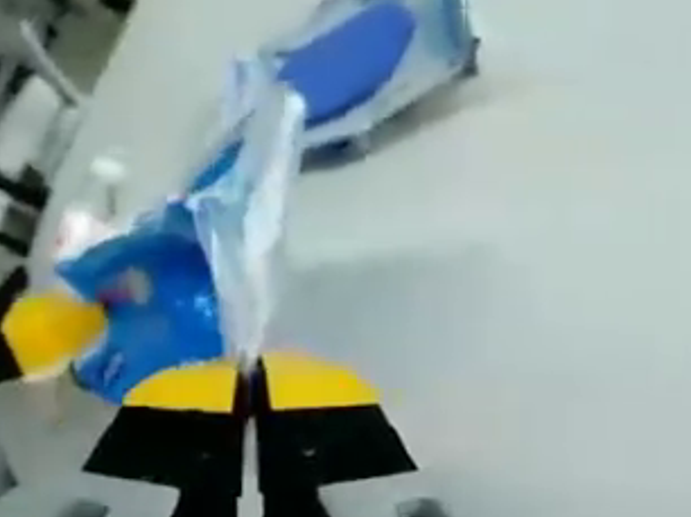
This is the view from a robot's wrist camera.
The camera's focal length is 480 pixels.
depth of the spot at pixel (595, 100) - 17.1 centimetres
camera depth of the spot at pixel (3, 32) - 351.8 centimetres
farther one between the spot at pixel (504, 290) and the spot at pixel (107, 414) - the spot at pixel (107, 414)
